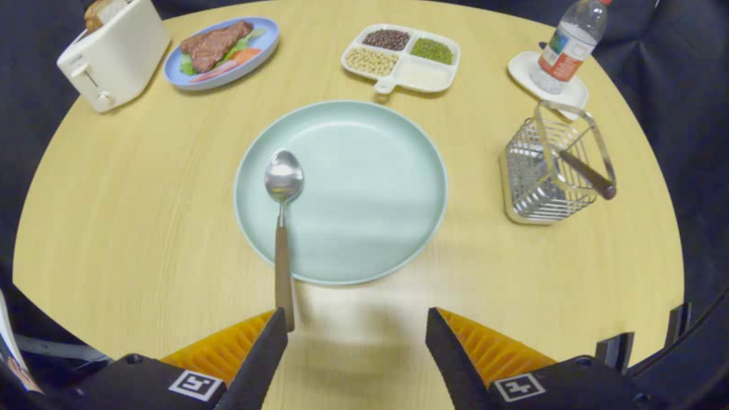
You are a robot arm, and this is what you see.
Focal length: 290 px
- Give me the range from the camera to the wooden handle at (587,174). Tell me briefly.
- I'd say 19.1 centimeters.
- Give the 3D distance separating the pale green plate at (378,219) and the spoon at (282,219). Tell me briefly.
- Around 8.7 centimeters.
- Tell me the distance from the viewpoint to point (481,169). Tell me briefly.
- Approximately 30.5 centimeters.
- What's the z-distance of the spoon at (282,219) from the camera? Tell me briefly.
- Around 25.0 centimeters.
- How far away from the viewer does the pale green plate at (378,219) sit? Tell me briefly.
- Somewhere near 27.4 centimeters.
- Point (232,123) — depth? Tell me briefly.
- Close to 33.2 centimeters.
